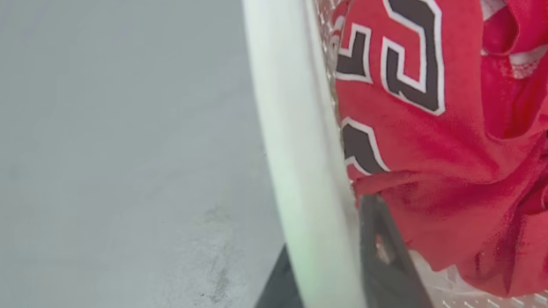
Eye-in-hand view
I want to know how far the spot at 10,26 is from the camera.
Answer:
293 millimetres
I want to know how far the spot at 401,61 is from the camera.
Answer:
187 millimetres
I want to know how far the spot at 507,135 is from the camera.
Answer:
181 millimetres
